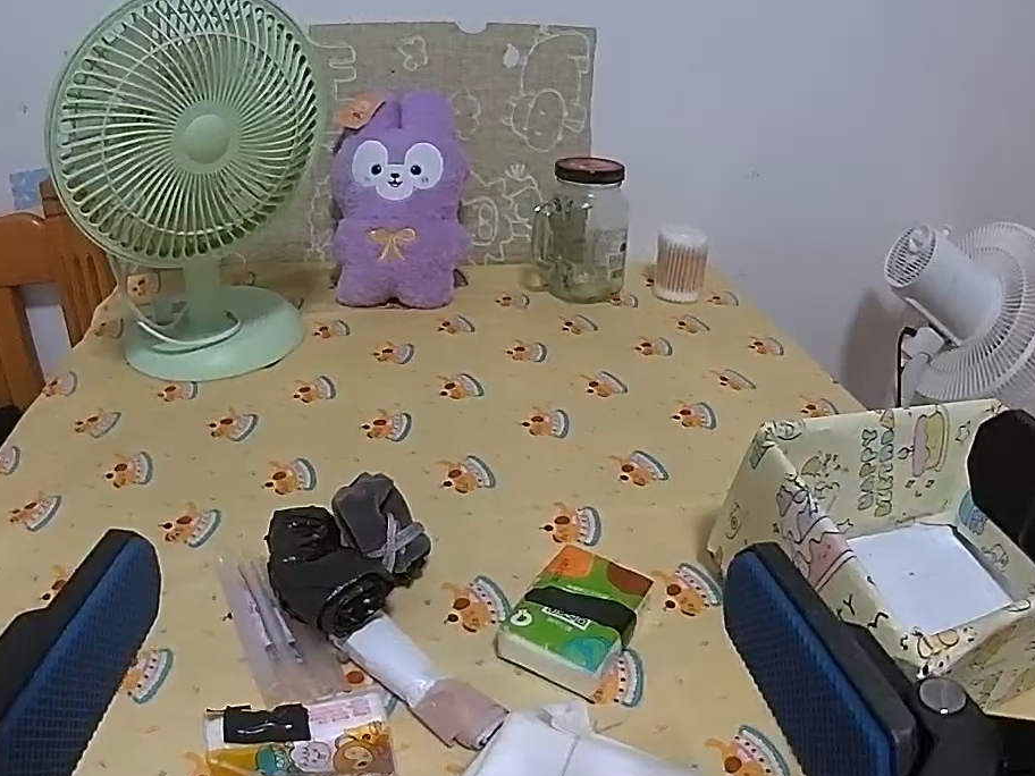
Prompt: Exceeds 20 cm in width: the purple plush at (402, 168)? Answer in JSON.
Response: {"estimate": false}

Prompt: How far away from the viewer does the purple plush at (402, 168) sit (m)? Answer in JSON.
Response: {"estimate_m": 0.684}

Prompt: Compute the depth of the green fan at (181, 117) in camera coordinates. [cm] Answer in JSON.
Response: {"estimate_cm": 44.2}

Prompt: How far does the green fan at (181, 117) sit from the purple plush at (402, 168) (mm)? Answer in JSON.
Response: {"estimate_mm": 281}

